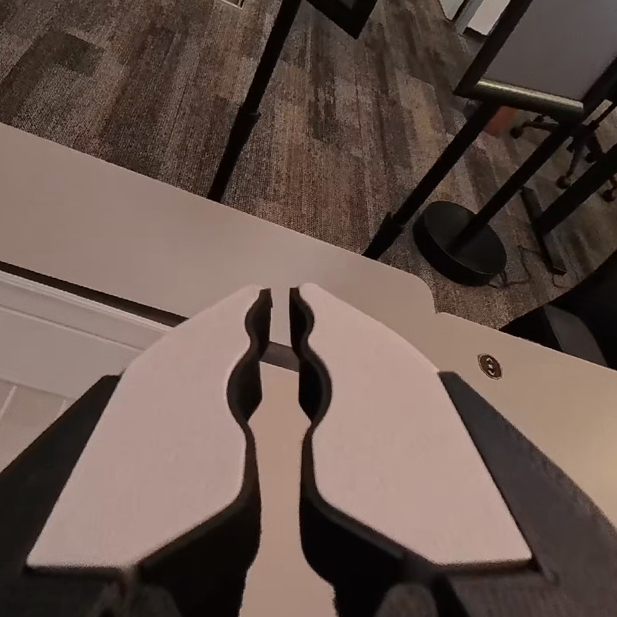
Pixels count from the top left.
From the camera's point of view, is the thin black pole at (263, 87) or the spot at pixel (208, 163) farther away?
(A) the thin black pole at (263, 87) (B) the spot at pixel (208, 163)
(B)
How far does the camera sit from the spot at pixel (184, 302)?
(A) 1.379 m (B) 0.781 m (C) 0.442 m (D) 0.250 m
(C)
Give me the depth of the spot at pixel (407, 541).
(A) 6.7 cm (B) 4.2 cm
(A)
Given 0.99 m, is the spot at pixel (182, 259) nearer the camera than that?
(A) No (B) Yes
(B)
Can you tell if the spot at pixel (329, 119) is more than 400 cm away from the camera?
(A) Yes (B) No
(B)
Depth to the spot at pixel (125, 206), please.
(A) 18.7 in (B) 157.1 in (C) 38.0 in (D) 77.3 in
(A)
